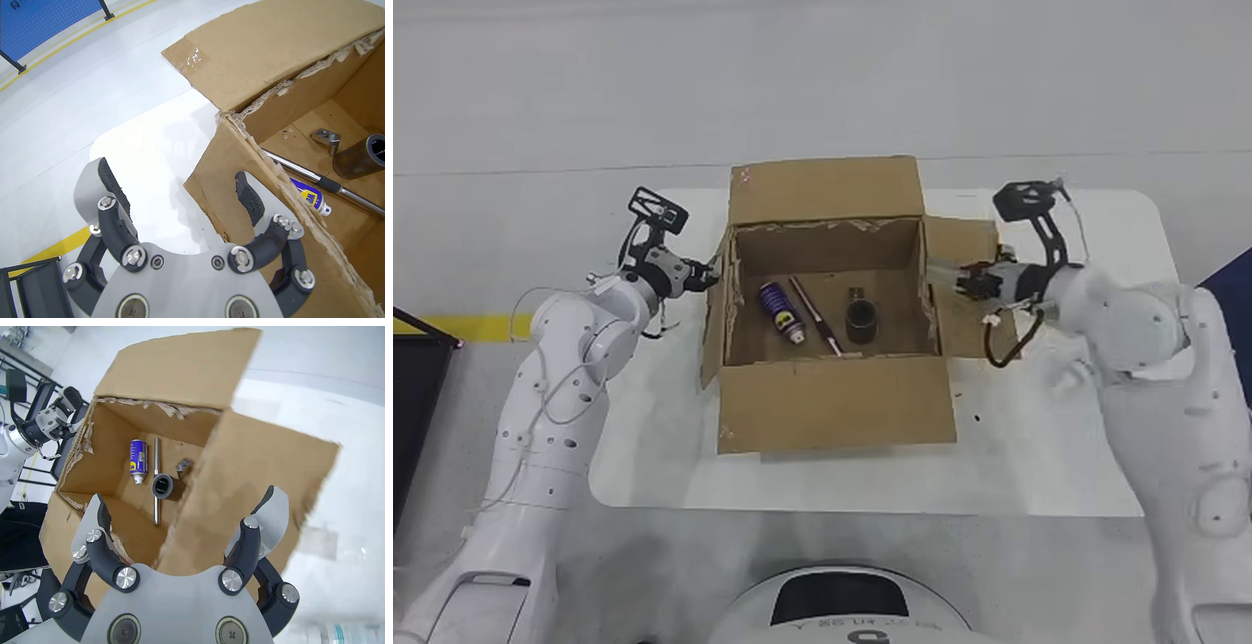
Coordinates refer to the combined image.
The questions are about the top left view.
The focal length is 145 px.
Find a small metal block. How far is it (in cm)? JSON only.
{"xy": [326, 138], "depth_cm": 23.7}
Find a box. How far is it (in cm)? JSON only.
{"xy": [271, 54], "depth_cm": 13.2}
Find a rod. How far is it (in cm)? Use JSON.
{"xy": [316, 178], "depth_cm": 22.7}
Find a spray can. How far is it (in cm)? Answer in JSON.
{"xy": [309, 195], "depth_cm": 18.9}
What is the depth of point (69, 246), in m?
0.874
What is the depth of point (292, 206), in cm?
9.2
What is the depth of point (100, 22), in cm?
180.0
